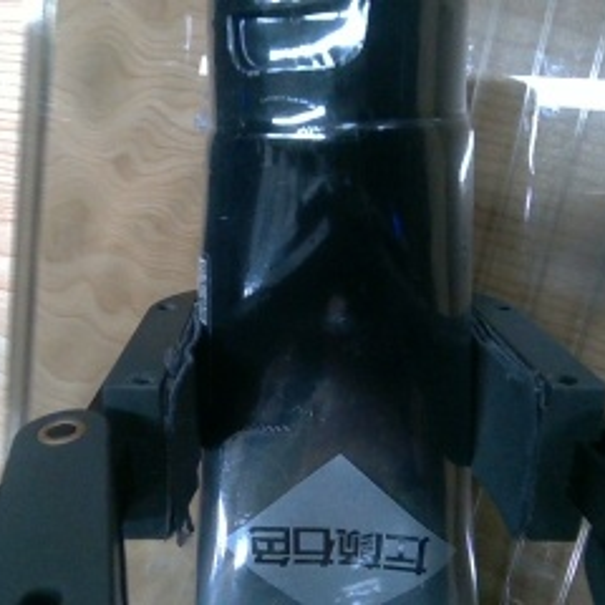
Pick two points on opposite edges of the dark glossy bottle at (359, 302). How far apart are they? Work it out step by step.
Actual span ≈ 4.0 cm
Endpoints: (202, 302), (467, 302)
Span in the image = 467 - 202 = 265 px
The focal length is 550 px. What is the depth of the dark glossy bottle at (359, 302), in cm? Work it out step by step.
Distance = focal length * actual span / span in the image = 550 * 4.0 / 265 = 8.3 cm
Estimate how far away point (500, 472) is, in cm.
8.0
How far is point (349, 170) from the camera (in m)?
0.074
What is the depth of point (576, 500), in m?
0.072
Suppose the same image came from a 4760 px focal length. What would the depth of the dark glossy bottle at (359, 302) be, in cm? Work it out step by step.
Distance = focal length * actual span / span in the image = 4760 * 4.0 / 265 = 71.8 cm
